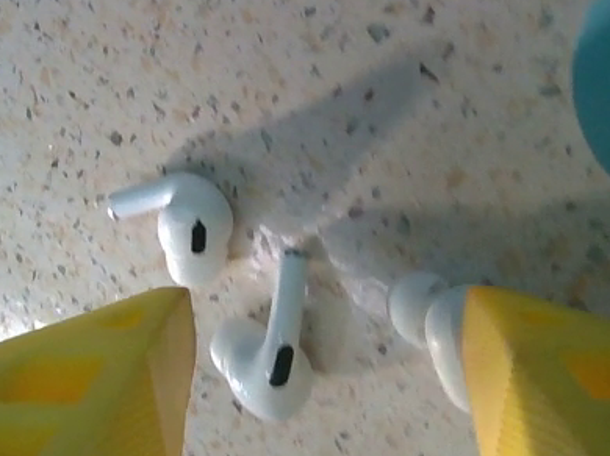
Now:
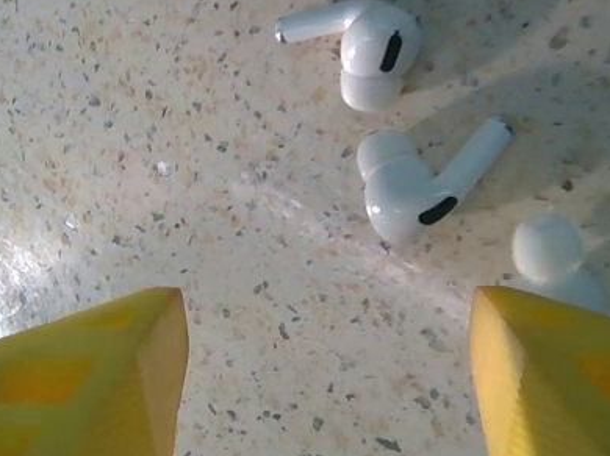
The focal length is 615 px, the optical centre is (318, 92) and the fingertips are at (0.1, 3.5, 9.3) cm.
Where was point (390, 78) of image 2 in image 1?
[206, 256]
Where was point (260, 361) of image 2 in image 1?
out of view
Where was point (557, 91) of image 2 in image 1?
[361, 257]
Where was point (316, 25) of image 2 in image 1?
[142, 203]
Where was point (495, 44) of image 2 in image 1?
[302, 213]
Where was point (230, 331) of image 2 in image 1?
out of view
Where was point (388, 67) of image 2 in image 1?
[200, 249]
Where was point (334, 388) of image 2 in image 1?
out of view
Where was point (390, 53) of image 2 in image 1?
[197, 239]
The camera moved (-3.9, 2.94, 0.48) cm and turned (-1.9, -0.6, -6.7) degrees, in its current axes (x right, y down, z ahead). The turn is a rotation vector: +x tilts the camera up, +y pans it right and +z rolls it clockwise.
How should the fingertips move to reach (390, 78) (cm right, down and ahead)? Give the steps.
In image 1: (206, 256)
Lens distortion: small
Corrected for the turn = (206, 256) rotated by (1.9, 0.6, 6.7) degrees = (196, 220)
Parallax in x = 196 − 390 = -194 px
Pixels from centre = 196 − 318 = -122 px
Depth = (focal length × move right − pixels from centre × move ahead) ÷ parallax = (615 × (-3.9) − (-122) × 0.48) ÷ (-194) = (-2398.5 − (-58.56)) ÷ (-194) = -2339.94 ÷ (-194) = 12.1 cm
Right of the camera = (x − centre x) × depth ÷ focal length = (390 − 318) × 12.1 ÷ 615 = 1.4 cm
Down from the camera = (y − centre y) × depth ÷ focal length = (78 − 92) × 12.1 ÷ 615 = -0.3 cm
From the fingertips = (right, down, depth) − fingertips = (1.4, -0.3, 12.1) − (0.1, 3.5, 9.3) = (1.3, -3.8, 2.8) cm
Between the fingers? no
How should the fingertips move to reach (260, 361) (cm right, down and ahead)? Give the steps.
In image 1: out of view, so can't triangulate
Depth ≈ 15.1 cm
Right of the camera = (x − centre x) × depth ÷ focal length = (260 − 318) × 15.1 ÷ 615 = -1.4 cm
Down from the camera = (y − centre y) × depth ÷ focal length = (361 − 92) × 15.1 ÷ 615 = 6.6 cm
From the fingertips = (right, down, depth) − fingertips = (-1.4, 6.6, 15.1) − (0.1, 3.5, 9.3) = (-1.5, 3.1, 5.8) cm
Between the fingers? no
